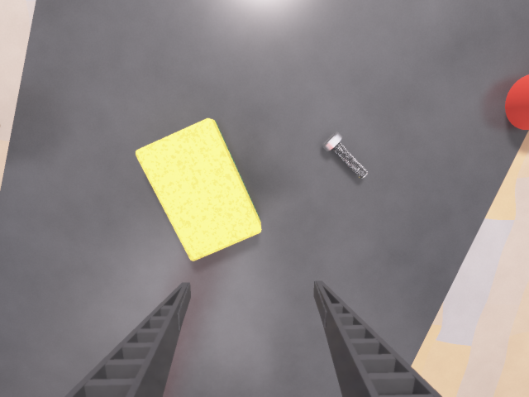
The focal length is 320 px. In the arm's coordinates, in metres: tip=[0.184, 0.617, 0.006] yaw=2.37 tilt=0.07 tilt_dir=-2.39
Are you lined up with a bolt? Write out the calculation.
Bolt: at (344, 154)
Going straight down, the gripper lands at: (252, 226)
Offset right in the image ≈ 0.067 m
Offset up in the image ≈ 0.049 m
Image right, in the arm's axes = (cos(yaw), sin(yaw)) = (cos(2.37), sin(2.37)) = (-0.717, 0.697)
Image up, in the arm's axes = (-sin(yaw), cos(yaw)) = (-0.697, -0.717)
Move = offset right * image right + offset up * image up = 0.067 * (-0.717, 0.697) + 0.049 * (-0.697, -0.717) = (-0.082, 0.012) m
Goal = tip + move = (0.184, 0.617) + (-0.082, 0.012) = (0.102, 0.629) m
Distance to move = sqrt((-0.082)^2 + 0.012^2) = 0.083 m
Lined up (within 0.02 m)? 0.083 >= 0.02, so no
